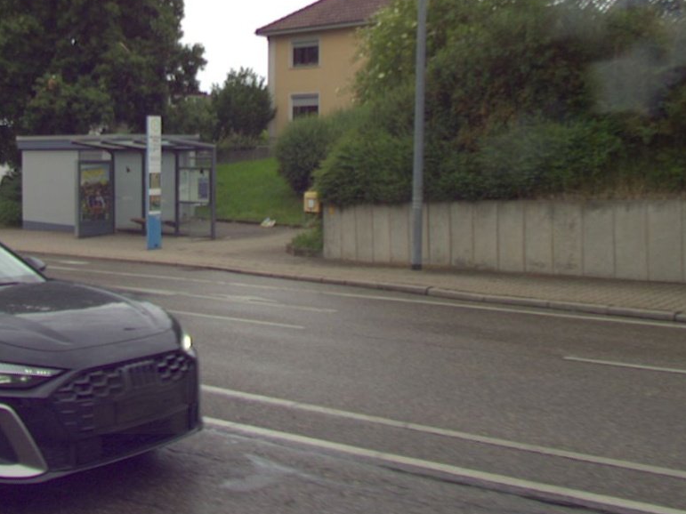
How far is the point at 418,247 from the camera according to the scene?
17.1m

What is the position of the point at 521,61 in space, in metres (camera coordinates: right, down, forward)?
(2.95, -3.27, 16.22)

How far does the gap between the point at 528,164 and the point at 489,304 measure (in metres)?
3.03

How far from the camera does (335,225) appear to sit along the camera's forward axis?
1975 centimetres

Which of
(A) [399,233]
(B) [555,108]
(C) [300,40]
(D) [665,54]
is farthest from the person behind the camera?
(C) [300,40]

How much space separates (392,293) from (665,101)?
5.06 m

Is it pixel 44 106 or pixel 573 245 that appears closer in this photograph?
pixel 573 245

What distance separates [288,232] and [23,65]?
49.5 ft

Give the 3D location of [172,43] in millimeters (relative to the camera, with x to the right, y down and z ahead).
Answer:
(-6903, -8530, 35652)

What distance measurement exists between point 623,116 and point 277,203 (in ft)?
55.4

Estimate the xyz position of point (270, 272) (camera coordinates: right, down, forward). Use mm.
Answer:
(-1627, 333, 19751)

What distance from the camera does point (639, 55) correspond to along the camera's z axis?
53.0ft

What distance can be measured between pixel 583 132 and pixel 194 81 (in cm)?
2215

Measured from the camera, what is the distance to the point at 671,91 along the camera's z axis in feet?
49.7

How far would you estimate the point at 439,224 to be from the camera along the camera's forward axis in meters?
17.6

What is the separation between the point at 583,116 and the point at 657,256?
270cm

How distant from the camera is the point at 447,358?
31.1ft

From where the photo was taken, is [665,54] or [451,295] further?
[451,295]

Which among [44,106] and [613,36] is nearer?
[613,36]

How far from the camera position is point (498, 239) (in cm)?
1680

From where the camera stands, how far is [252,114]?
48.5 m

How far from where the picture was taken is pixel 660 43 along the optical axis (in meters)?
14.8

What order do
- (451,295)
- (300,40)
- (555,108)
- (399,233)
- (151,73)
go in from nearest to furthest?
(451,295) < (555,108) < (399,233) < (151,73) < (300,40)
